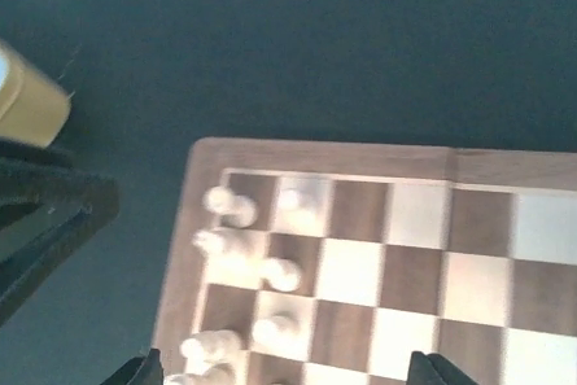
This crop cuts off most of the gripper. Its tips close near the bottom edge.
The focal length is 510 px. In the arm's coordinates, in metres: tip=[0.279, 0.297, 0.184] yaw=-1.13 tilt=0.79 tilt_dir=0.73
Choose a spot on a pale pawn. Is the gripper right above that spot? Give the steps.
Pale pawn: pixel (222, 202)
Going straight down, the gripper lands at: (375, 368)
Offset right in the image ≈ -0.065 m
Offset up in the image ≈ 0.076 m
Image right, in the arm's axes = (cos(yaw), sin(yaw)) = (cos(-1.13), sin(-1.13)) = (0.427, -0.904)
Image up, in the arm's axes = (-sin(yaw), cos(yaw)) = (0.904, 0.427)
Move = offset right · image right + offset up · image up = -0.065 · (0.427, -0.904) + 0.076 · (0.904, 0.427) = (0.041, 0.091) m
Target = tip + move = (0.279, 0.297) + (0.041, 0.091) = (0.320, 0.388) m
Distance to move = √(0.041² + 0.091²) = 0.100 m
Lined up (within 0.02 m)? 0.100 ≥ 0.02, so no
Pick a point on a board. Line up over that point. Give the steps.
Board: pixel (537, 268)
Going straight down, the gripper lands at: (375, 368)
Offset right in the image ≈ 0.074 m
Offset up in the image ≈ 0.041 m
Image right, in the arm's axes = (cos(yaw), sin(yaw)) = (cos(-1.13), sin(-1.13)) = (0.427, -0.904)
Image up, in the arm's axes = (-sin(yaw), cos(yaw)) = (0.904, 0.427)
Move = offset right · image right + offset up · image up = 0.074 · (0.427, -0.904) + 0.041 · (0.904, 0.427) = (0.069, -0.049) m
Target = tip + move = (0.279, 0.297) + (0.069, -0.049) = (0.348, 0.248) m
Distance to move = √(0.069² + (-0.049)²) = 0.085 m
Lined up already (within 0.02 m)? 0.085 ≥ 0.02, so no
